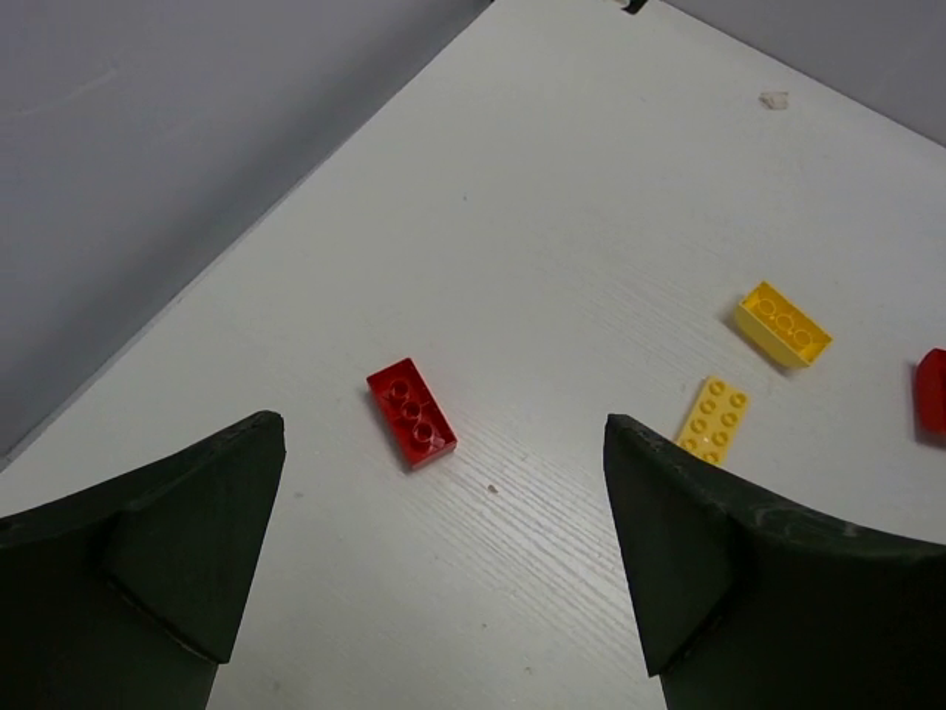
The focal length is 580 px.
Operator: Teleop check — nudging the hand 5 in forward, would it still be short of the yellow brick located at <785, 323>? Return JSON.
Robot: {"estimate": true}
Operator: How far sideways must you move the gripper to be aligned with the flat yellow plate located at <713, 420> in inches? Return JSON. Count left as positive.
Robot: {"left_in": -6.8}
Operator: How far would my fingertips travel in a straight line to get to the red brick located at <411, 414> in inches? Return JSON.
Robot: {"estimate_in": 8.7}
